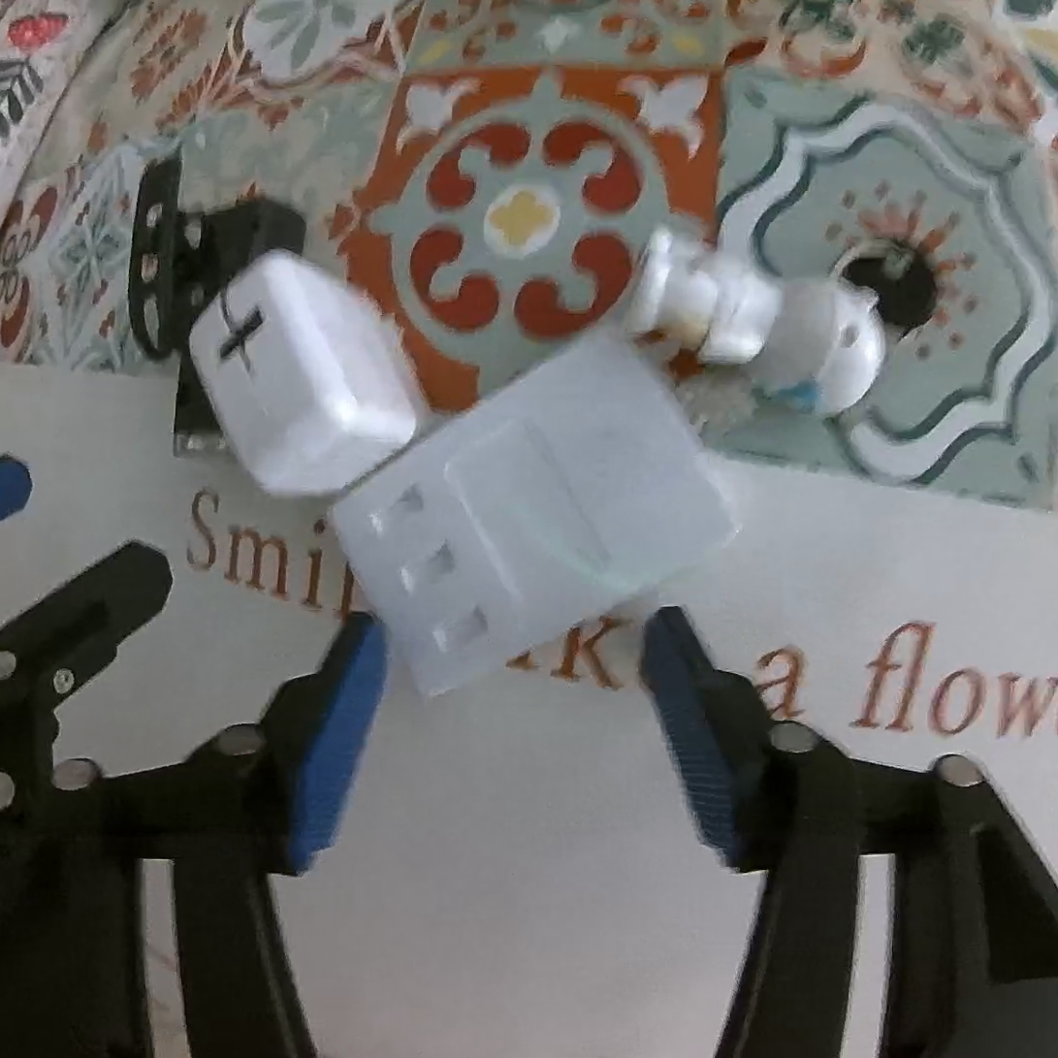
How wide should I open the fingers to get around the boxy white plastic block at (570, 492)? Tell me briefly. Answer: roughly 4.7 cm
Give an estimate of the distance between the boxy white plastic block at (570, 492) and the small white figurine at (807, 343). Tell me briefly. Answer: 5.2 cm
